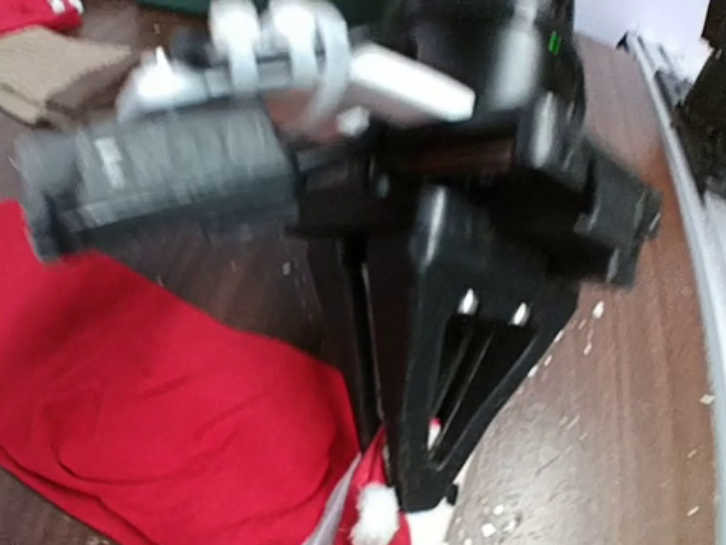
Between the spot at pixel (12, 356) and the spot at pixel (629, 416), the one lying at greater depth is the spot at pixel (629, 416).
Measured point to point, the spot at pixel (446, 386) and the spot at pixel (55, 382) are 13 cm apart.
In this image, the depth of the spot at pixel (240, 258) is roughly 21 cm.
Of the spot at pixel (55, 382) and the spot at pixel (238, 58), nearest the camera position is the spot at pixel (238, 58).
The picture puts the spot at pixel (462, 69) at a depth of 12 cm.
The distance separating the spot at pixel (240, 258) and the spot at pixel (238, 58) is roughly 13 cm.
